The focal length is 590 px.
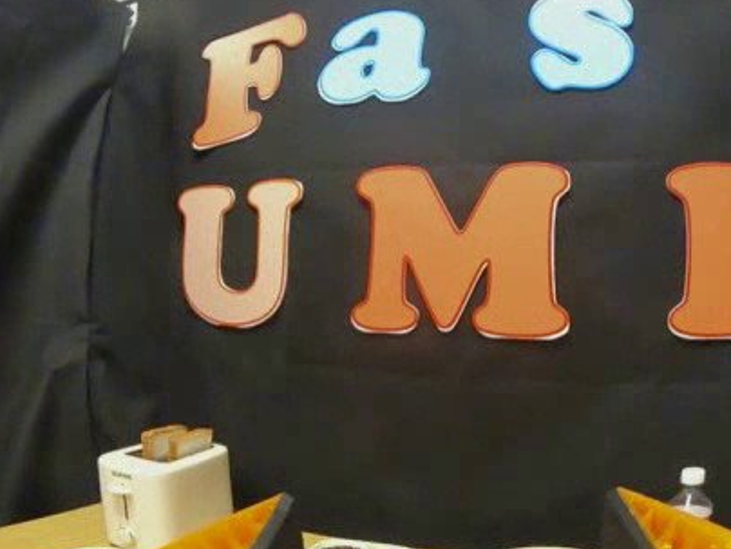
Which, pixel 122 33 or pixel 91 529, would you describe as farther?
pixel 122 33

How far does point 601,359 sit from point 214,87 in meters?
0.955

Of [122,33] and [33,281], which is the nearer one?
[33,281]

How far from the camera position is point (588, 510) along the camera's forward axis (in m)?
0.746

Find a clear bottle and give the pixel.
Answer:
[693,491]

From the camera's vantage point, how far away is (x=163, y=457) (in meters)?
0.725

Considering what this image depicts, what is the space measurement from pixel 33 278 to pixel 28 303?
0.058 meters

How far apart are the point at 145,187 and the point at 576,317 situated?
0.894m

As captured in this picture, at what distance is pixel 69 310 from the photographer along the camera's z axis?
1.118 m

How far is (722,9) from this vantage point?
2.597ft

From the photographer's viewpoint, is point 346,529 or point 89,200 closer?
point 346,529

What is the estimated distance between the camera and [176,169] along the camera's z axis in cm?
115.8

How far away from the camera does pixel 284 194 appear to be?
103.9cm

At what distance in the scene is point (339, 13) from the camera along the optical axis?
1.087 m

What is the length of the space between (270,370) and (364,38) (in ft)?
2.350

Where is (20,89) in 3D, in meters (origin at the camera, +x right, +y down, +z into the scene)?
(-0.733, -0.423, 1.027)

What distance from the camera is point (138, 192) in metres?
1.174

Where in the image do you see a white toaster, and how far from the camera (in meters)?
(163, 493), 0.661 meters

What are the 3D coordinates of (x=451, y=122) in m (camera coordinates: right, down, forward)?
(0.138, -0.289, 0.944)
